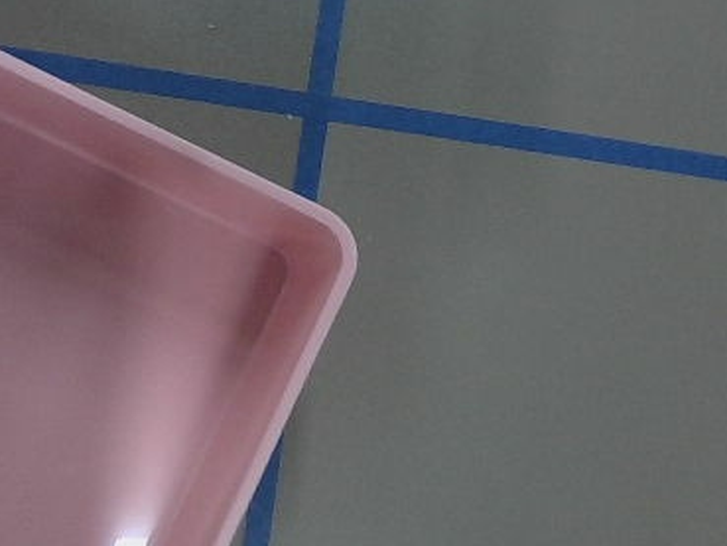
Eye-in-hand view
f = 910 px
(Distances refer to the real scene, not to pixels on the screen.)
Q1. Point (519, 243) and point (629, 541): distance?
A1. Estimated: 12.8 cm.

Q2. What's the z-distance of point (519, 243) from the camera?
A2. I'd estimate 37.3 cm.

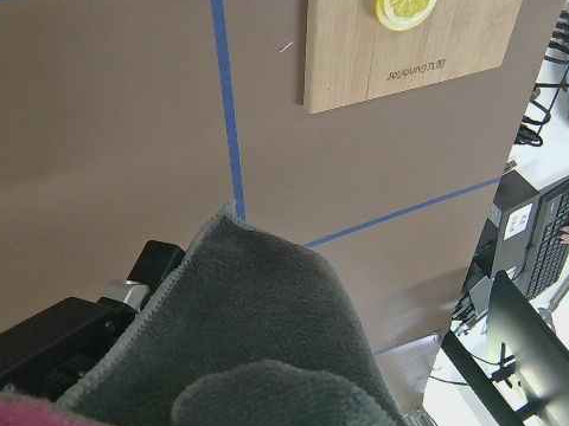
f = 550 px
Q3. Point (205, 23) and point (388, 223): distance?
A3. Estimated: 41.4 cm.

Q4. What's the z-distance of point (388, 223) from the camera?
A4. I'd estimate 75.9 cm.

